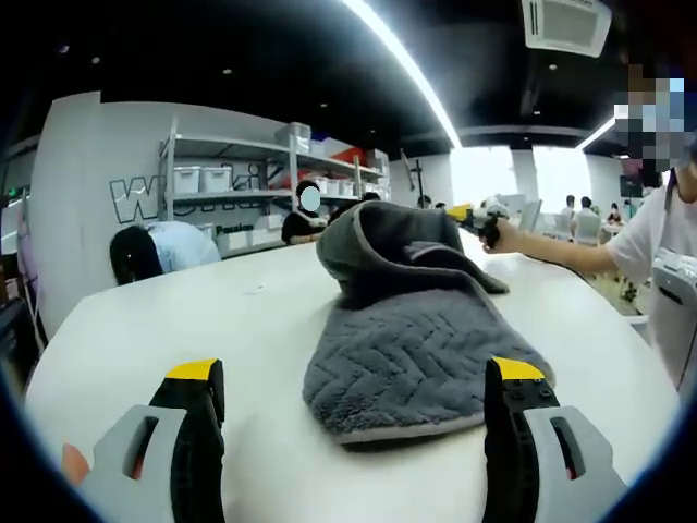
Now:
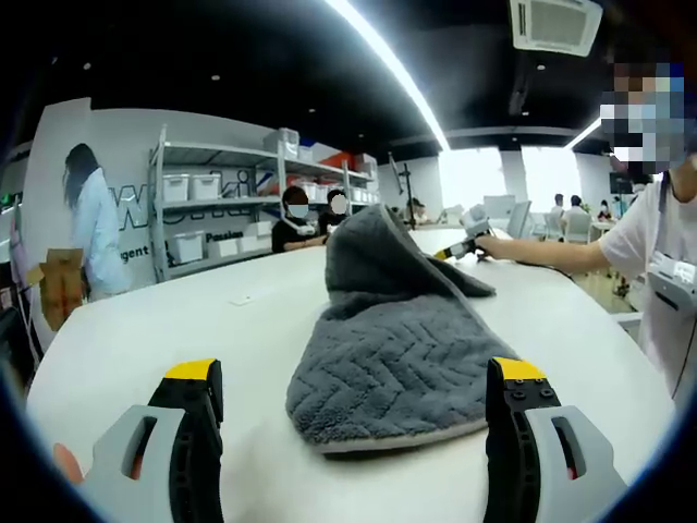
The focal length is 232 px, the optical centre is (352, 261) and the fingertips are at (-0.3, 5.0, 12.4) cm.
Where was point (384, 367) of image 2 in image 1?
[406, 354]
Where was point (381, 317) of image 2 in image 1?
[398, 306]
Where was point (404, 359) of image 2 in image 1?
[424, 346]
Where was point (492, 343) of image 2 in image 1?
[506, 334]
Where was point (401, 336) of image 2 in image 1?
[420, 323]
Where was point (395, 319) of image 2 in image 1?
[413, 308]
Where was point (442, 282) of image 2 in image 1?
[457, 274]
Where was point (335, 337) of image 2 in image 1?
[353, 324]
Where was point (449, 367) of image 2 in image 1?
[467, 356]
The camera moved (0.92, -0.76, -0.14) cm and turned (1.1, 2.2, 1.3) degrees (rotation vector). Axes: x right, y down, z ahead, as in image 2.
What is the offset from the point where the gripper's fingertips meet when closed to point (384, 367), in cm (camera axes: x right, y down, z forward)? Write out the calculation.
Same point in image 1: (406, 354)
Lens distortion: too large to triangulate
Depth ≈ 13.4 cm
Right of the camera ≈ 2.0 cm
Down from the camera ≈ 6.7 cm
Offset = (right, down, depth) − fingertips = (2.0, 6.7, 13.4) − (-0.3, 5.0, 12.4) = (2.3, 1.7, 1.0) cm
Between the fingers? maybe
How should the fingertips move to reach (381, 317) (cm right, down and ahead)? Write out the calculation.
Same point in image 1: (398, 306)
Lens distortion: small
With the camera's turn undone = (398, 306) rotated by (-1.1, -2.2, -1.3) degrees = (390, 309)
Shift in x = 390 − 381 = 9 px, too small to triangulate
Depth ≈ 19.8 cm
Right of the camera = (x − centre x) × depth ÷ focal length = (381 − 352) × 19.8 ÷ 232 = 2.5 cm
Down from the camera = (y − centre y) × depth ÷ focal length = (317 − 261) × 19.8 ÷ 232 = 4.8 cm
Offset = (right, down, depth) − fingertips = (2.5, 4.8, 19.8) − (-0.3, 5.0, 12.4) = (2.8, -0.2, 7.4) cm
Between the fingers? no
